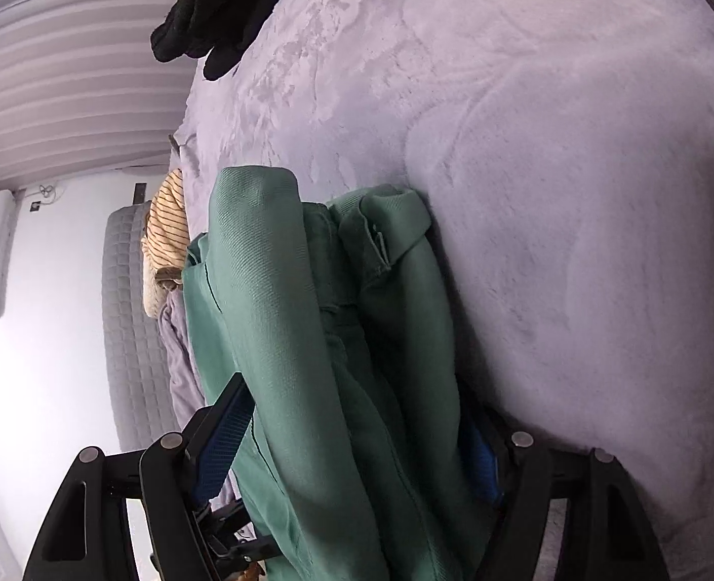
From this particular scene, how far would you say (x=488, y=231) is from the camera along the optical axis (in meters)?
0.068

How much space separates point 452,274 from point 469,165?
0.096 ft

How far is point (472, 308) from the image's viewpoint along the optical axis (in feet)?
0.254

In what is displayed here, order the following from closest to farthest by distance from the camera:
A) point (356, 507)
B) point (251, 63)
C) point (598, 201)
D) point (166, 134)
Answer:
point (598, 201)
point (356, 507)
point (251, 63)
point (166, 134)

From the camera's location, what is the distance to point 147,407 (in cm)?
120.1

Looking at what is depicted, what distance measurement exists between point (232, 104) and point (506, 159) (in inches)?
11.30

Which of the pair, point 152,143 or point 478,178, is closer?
point 478,178

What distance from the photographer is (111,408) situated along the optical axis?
1156mm

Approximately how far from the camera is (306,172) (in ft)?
0.453

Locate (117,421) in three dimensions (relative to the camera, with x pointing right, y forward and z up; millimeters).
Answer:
(-1208, 1125, -657)

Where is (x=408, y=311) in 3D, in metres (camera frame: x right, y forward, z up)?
(0.014, 0.084, -0.006)

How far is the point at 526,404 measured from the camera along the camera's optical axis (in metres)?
0.066

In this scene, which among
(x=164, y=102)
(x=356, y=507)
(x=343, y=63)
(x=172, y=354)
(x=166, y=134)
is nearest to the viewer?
(x=356, y=507)

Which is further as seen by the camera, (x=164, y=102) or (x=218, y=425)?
(x=164, y=102)

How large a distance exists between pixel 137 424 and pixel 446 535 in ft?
5.443

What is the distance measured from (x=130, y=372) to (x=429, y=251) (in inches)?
66.16

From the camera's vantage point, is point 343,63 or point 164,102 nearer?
point 343,63

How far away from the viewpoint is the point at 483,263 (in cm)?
7.1

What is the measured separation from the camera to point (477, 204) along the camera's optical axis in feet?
0.226

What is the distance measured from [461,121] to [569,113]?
0.030 m

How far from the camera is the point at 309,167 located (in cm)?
13.5

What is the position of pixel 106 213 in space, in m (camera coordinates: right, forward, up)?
(-1.695, 1.561, 0.535)

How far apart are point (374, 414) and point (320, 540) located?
0.038 metres
